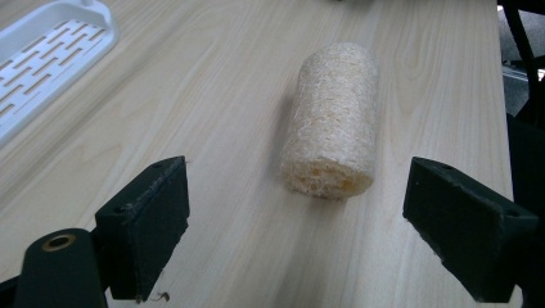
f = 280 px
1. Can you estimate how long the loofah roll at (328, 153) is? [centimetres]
Around 8.7 cm, longest side.
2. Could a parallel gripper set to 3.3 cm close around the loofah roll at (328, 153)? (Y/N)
N
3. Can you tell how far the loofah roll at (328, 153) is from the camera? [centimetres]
12.2 cm, roughly.
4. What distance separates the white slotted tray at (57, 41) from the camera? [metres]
It's about 0.222 m away.
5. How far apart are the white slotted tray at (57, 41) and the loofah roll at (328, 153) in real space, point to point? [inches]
I'd say 9.4 in.
